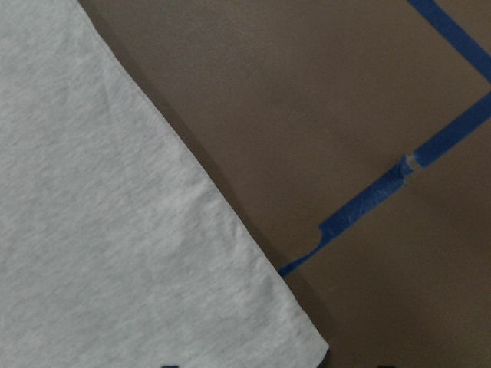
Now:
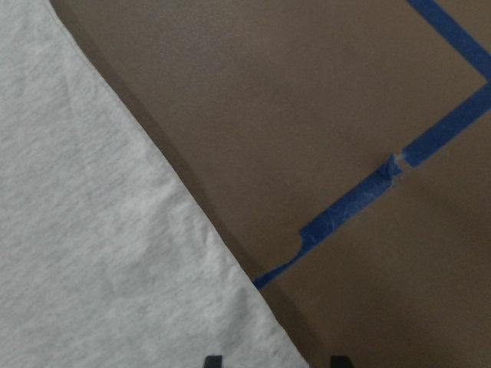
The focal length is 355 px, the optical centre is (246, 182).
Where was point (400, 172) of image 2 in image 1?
[412, 171]
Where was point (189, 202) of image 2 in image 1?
[219, 200]
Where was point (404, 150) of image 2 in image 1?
[415, 152]
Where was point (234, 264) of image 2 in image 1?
[260, 255]
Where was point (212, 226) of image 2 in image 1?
[240, 221]
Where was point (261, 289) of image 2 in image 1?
[285, 277]
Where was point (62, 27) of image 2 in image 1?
[100, 40]
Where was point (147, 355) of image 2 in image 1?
[184, 335]
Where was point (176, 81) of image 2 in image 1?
[205, 89]
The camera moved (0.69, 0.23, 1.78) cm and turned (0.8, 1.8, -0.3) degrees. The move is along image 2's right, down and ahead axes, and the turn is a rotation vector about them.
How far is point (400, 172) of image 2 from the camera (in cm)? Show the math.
In image 1: (412, 171)
Lens distortion: small
Corrected for the turn = (412, 171) rotated by (-0.8, -1.8, 0.3) degrees = (399, 177)
Disparity in y = 177 − 172 = 5 px, too small to triangulate
Depth by eye ≈ 16.0 cm
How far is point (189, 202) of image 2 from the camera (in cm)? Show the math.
In image 1: (219, 200)
Lens distortion: small
Corrected for the turn = (219, 200) rotated by (-0.8, -1.8, 0.3) degrees = (208, 205)
Disparity in x = 208 − 189 = 19 px
Pixels from centre = 208 − 246 = -38 px
Depth = (focal length × move right − pixels from centre × move ahead) ÷ disparity = (355 × 0.69 − (-38) × 1.78) ÷ 19 = (244.95 − (-67.64)) ÷ 19 = 312.59 ÷ 19 = 16.5 cm
